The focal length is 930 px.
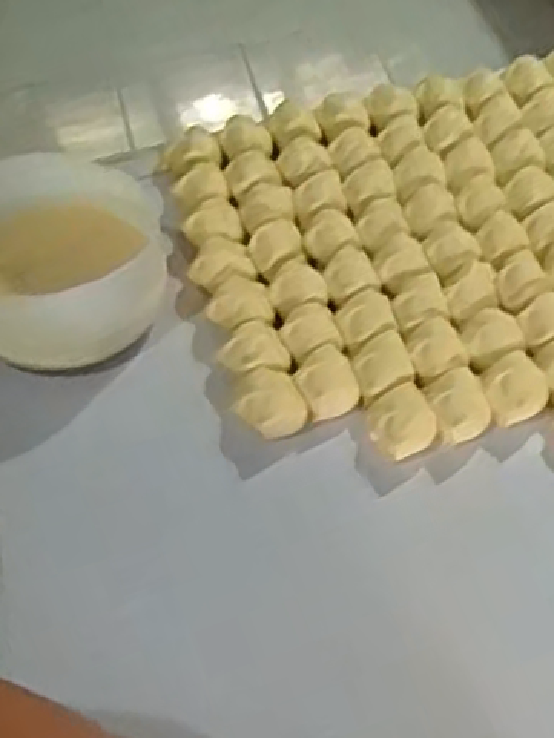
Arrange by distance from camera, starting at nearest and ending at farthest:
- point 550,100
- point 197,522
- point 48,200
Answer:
point 197,522 → point 48,200 → point 550,100

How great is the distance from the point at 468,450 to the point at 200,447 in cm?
19.9

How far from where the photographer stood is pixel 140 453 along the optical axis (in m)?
0.702

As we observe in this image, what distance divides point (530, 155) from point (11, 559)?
53.7 cm

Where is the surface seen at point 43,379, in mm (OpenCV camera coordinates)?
(-183, 10, 755)

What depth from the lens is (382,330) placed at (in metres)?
0.713

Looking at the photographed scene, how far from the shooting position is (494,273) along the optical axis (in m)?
0.732

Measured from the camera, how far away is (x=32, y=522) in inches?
27.39

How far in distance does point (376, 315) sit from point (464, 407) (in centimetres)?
10.6

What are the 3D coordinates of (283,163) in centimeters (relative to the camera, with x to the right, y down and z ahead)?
(0.7, -17.4, 83.1)

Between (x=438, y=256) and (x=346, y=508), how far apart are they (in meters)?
0.218

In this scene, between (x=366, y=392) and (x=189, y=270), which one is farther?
(x=189, y=270)

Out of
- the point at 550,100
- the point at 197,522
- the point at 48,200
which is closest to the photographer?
the point at 197,522

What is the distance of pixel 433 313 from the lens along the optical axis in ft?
2.347

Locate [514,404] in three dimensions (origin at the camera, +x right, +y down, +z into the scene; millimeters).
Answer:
(173, 26, 668)

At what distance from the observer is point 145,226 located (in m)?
0.736

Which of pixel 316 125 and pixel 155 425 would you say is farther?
pixel 316 125

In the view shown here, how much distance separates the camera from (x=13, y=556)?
26.97 inches

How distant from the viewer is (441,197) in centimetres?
78.3

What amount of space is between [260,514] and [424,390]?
0.152 m

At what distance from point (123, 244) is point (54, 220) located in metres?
0.067

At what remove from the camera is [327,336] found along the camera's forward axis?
0.718 metres

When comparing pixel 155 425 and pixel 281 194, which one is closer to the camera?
pixel 155 425
